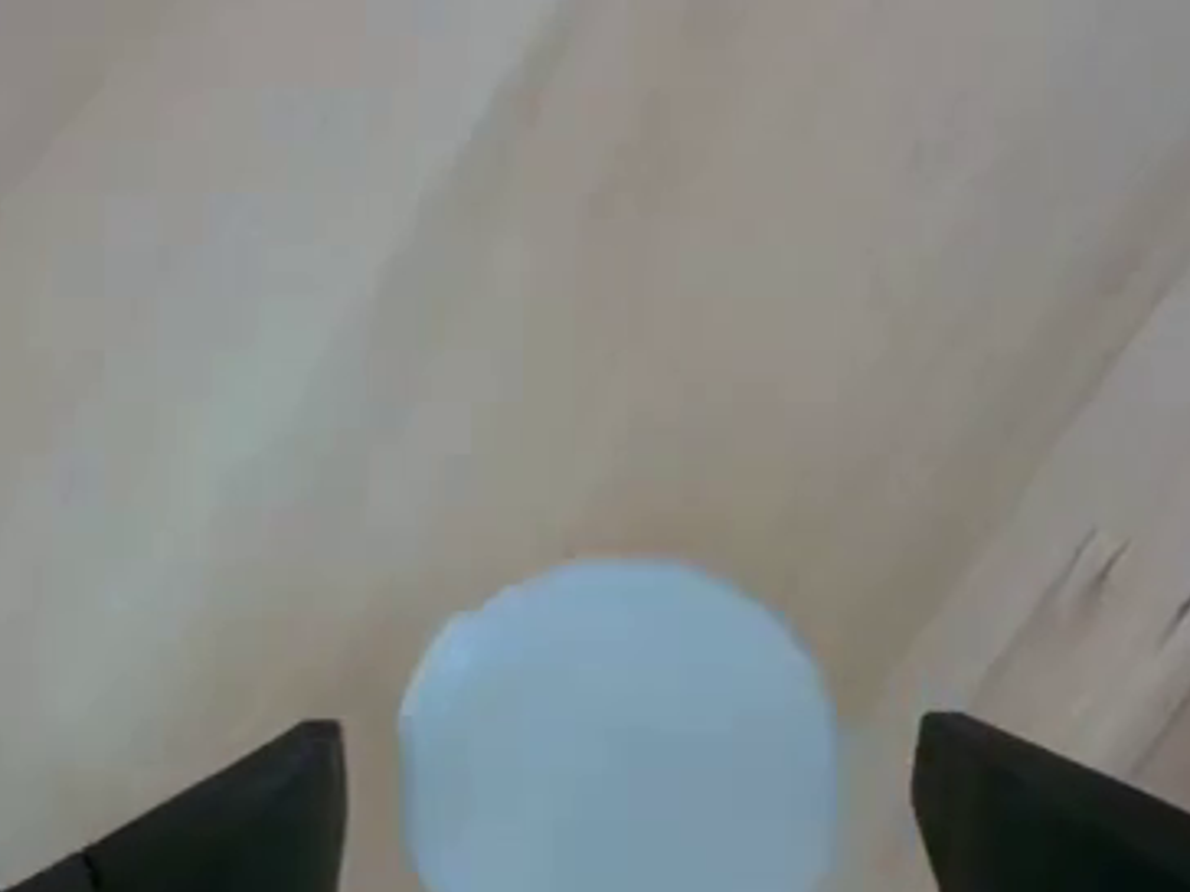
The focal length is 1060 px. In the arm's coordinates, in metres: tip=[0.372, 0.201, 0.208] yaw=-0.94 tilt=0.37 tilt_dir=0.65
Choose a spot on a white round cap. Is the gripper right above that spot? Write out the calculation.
White round cap: at (612, 713)
Where the gripper would land: (631, 766)
Error right in the picture ≈ -0.002 m
Error up in the picture ≈ 0.005 m
Picture right, in the arm's axes = (cos(yaw), sin(yaw)) = (cos(-0.94), sin(-0.94)) = (0.590, -0.808)
Picture up, in the arm's axes = (-sin(yaw), cos(yaw)) = (0.808, 0.590)
Move = error right * picture right + error up * picture up = -0.002 * (0.590, -0.808) + 0.005 * (0.808, 0.590) = (0.003, 0.005) m
New position = tip + move = (0.372, 0.201) + (0.003, 0.005) = (0.375, 0.206) m
Length of the move = sqrt(0.003^2 + 0.005^2) = 0.006 m
Lined up (within 0.02 m)? 0.006 < 0.02, so yes
